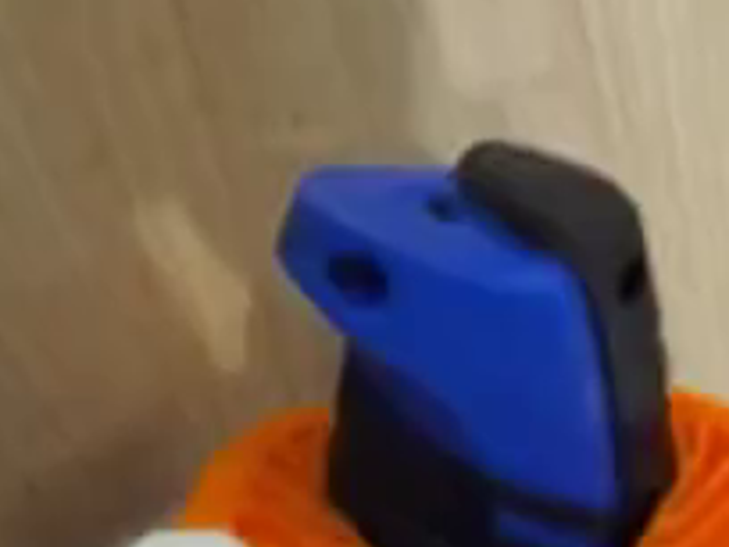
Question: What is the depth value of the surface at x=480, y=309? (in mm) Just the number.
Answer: 154

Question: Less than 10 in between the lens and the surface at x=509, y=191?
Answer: Yes

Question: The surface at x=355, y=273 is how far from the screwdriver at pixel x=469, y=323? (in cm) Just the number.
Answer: 1.6

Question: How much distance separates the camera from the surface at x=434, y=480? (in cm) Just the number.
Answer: 16.4

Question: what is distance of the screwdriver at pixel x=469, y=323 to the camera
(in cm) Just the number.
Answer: 15.5

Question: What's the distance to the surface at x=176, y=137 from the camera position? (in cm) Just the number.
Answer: 20.4

